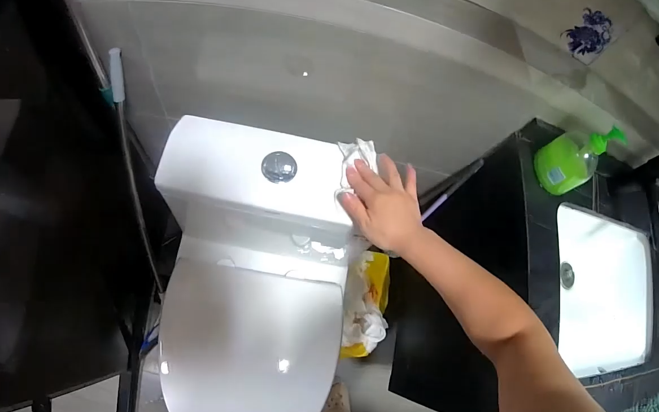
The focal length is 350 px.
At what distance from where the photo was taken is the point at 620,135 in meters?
0.370

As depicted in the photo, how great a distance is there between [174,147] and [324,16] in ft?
1.045

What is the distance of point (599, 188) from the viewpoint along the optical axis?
545 millimetres

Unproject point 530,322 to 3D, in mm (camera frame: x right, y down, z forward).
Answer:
(241, 135, 346)

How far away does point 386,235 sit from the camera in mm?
489

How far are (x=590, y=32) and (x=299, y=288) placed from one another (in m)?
0.709

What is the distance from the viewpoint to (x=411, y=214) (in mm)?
502

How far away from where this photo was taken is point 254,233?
786mm

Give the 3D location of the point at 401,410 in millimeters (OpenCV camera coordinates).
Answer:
(272, 737, 1085)

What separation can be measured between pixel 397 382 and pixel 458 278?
0.546 m

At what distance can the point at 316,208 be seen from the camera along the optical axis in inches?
21.84

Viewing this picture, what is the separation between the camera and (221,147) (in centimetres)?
53.9

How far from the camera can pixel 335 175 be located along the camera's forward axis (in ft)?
1.823

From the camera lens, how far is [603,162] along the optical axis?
1.722ft

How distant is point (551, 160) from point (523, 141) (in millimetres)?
64

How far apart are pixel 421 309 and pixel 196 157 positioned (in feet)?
2.084

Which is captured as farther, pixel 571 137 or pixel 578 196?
pixel 578 196

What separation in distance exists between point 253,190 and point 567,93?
1.737ft

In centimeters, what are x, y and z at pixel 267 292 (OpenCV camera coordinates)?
(-13.3, 18.6, 72.5)
